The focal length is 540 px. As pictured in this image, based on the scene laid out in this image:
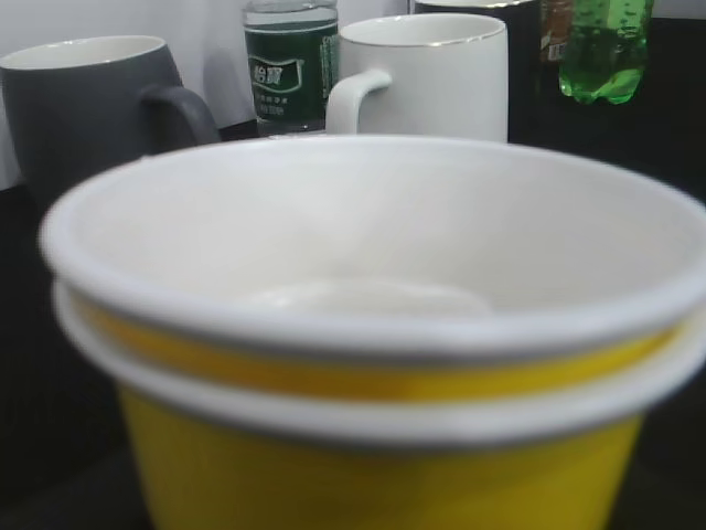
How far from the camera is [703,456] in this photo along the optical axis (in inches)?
5.41

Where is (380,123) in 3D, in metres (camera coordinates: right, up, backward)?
(0.012, 0.055, -0.242)

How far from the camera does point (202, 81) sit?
372 mm

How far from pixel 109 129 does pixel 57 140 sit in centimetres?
2.4

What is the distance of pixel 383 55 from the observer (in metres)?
0.236

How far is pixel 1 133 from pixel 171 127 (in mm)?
112

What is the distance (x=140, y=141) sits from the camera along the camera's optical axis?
0.254 meters

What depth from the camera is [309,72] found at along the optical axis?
0.321 meters

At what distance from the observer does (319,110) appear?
0.331 meters

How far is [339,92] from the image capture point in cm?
22.3

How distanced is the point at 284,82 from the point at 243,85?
0.266 ft

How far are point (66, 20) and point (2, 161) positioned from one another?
86 mm

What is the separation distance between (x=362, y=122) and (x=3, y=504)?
0.185 meters

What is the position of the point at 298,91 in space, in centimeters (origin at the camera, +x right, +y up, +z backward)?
(-3.3, 9.3, -32.4)

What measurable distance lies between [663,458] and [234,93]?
1.121ft

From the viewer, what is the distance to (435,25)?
0.292m

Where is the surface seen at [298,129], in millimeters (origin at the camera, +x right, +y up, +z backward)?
(-34, 72, -334)

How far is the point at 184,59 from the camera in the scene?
359 mm
